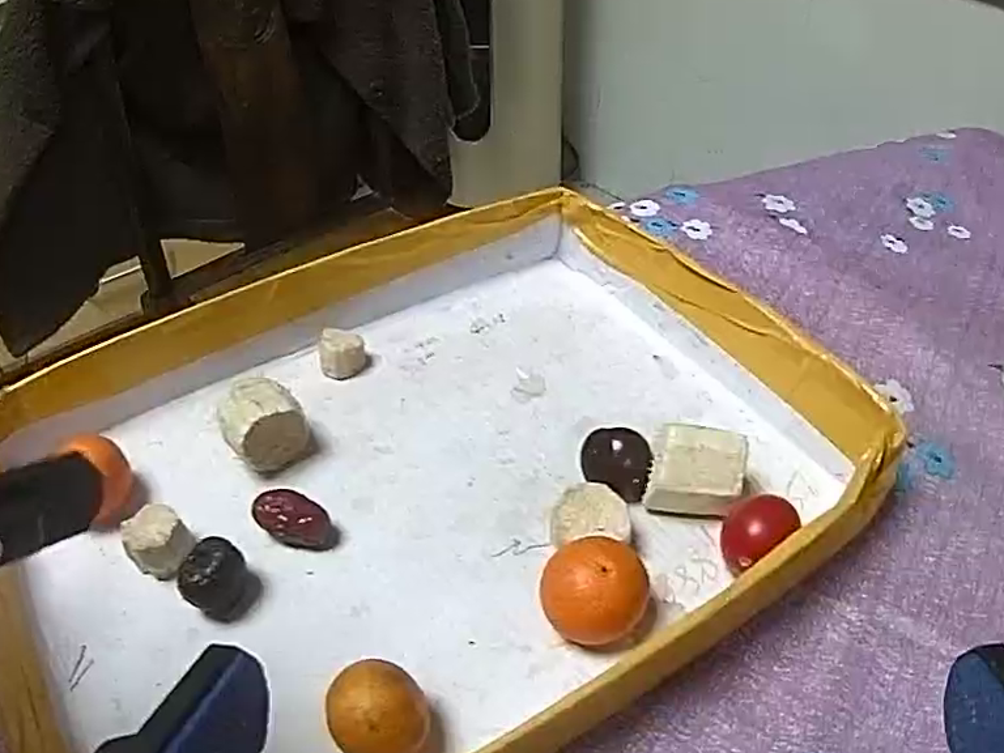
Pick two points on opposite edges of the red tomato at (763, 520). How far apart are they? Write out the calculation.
True size ≈ 2.9 cm
Edge pixels: (722, 553), (789, 500)
Apparent size = √((789 − 722)² + (553 − 500)²) = 85 px
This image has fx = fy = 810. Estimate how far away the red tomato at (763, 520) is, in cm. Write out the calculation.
Distance = focal length × true size ÷ apparent size = 810 × 2.9 ÷ 85 = 27.6 cm
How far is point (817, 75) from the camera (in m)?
1.513
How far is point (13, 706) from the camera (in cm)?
18.1
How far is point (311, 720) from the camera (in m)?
0.227
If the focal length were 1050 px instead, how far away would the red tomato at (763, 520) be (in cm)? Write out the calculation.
Distance = focal length × true size ÷ apparent size = 1050 × 2.9 ÷ 85 = 35.8 cm
